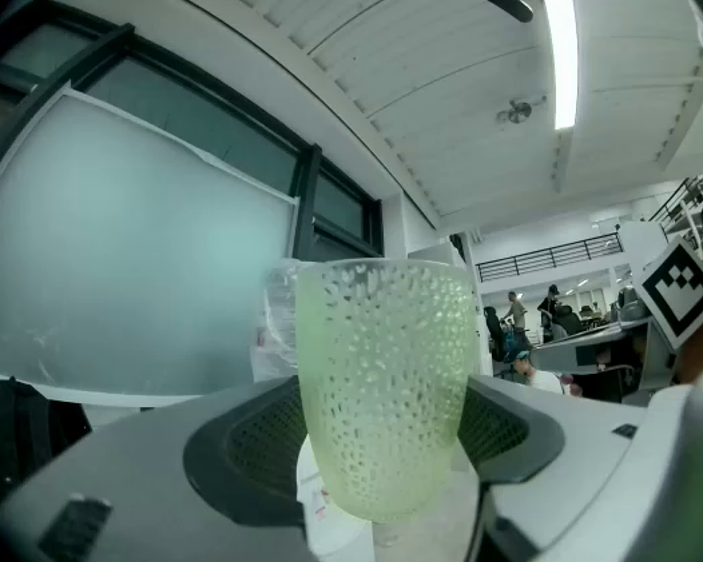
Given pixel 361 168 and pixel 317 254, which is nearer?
pixel 317 254

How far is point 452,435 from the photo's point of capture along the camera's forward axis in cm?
6.4

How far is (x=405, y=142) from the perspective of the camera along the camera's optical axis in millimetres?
1707

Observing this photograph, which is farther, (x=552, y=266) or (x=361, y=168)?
(x=552, y=266)

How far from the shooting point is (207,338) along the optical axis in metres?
0.830

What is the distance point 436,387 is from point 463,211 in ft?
10.625

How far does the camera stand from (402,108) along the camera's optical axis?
1.365 m

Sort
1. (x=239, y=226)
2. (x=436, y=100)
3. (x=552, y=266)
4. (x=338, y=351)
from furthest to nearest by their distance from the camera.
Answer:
(x=552, y=266) > (x=436, y=100) > (x=239, y=226) > (x=338, y=351)

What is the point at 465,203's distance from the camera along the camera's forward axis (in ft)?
8.254

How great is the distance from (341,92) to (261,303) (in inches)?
67.69

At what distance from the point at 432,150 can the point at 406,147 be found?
10.76 inches

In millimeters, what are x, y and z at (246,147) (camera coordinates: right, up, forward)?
(-744, 904, 1174)

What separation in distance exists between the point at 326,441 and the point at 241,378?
108.3 cm

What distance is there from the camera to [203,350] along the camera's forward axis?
0.805 meters

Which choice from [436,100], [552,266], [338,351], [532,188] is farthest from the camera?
[552,266]

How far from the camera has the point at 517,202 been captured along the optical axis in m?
2.117

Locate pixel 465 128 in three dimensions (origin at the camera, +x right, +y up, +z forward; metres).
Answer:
(1.039, 1.454, 1.431)

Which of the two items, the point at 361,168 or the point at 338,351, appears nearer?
the point at 338,351

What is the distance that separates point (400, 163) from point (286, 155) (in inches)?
47.48

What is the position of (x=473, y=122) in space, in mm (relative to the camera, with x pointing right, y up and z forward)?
(1078, 1473, 1338)

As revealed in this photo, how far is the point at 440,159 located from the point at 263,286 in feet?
7.284

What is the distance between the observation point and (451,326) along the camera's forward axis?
6.1 centimetres

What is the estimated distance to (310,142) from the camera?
1472 millimetres
